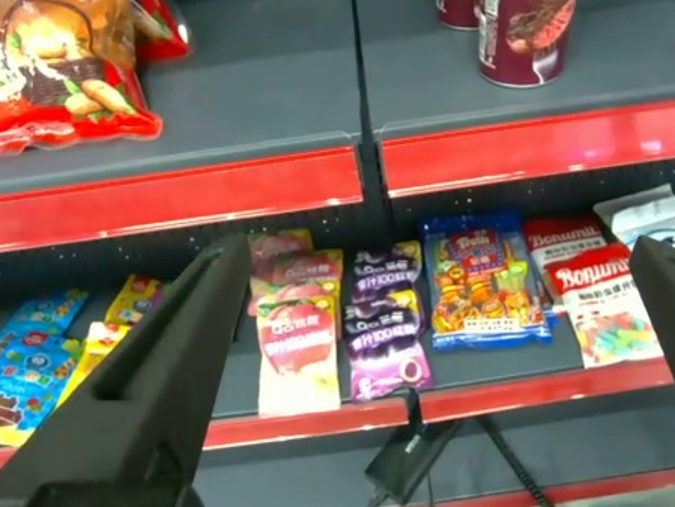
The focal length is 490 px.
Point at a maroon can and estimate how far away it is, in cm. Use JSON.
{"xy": [525, 18], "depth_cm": 32.6}
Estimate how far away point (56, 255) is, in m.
0.82
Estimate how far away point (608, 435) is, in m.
1.01
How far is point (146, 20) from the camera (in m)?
0.44
